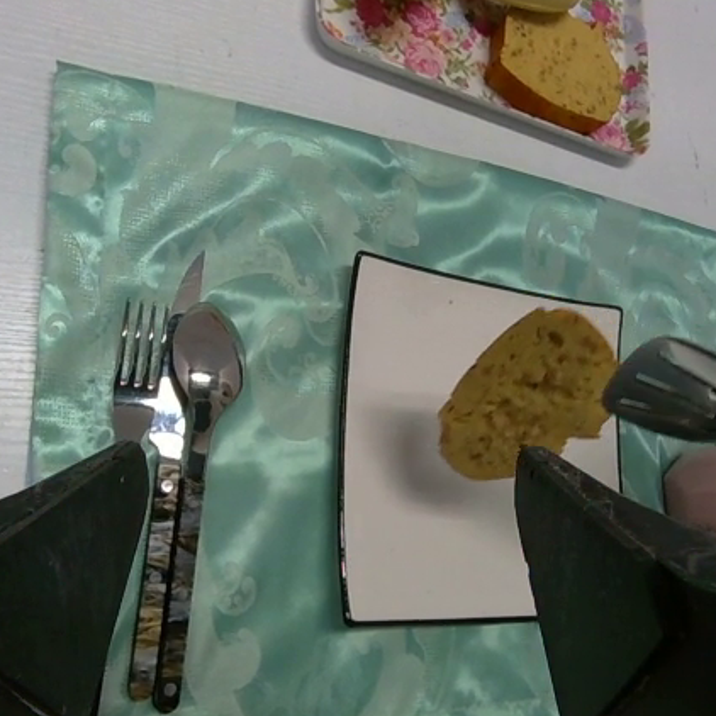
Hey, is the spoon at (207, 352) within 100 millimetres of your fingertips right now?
nope
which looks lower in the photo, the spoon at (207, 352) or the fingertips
the fingertips
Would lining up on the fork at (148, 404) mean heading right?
nope
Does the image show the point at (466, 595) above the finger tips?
nope
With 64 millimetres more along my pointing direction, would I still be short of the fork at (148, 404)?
yep
